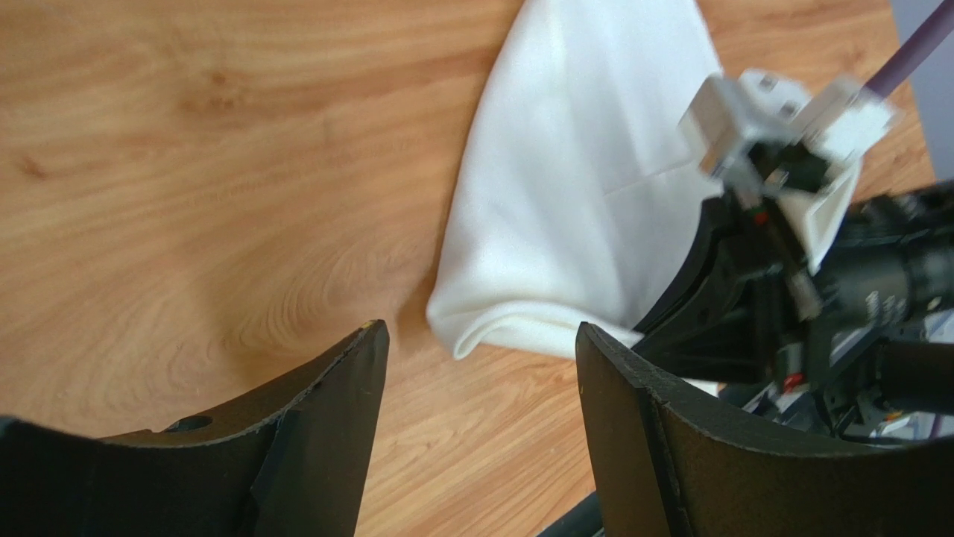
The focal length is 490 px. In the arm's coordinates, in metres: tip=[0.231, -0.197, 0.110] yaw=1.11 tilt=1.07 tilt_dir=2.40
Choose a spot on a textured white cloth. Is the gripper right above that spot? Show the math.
Textured white cloth: at (581, 192)
Spot straight below the gripper: (387, 334)
Error right in the image ≈ 0.121 m
Error up in the image ≈ 0.090 m
Image right, in the arm's axes = (cos(yaw), sin(yaw)) = (cos(1.11), sin(1.11)) = (0.445, 0.896)
Image up, in the arm's axes = (-sin(yaw), cos(yaw)) = (-0.896, 0.445)
Move = error right × image right + error up × image up = 0.121 × (0.445, 0.896) + 0.090 × (-0.896, 0.445) = (-0.027, 0.148) m
New position = tip + move = (0.231, -0.197) + (-0.027, 0.148) = (0.204, -0.049) m
Distance to move = √((-0.027)² + 0.148²) = 0.150 m
Lined up (within 0.02 m)? 0.150 ≥ 0.02, so no
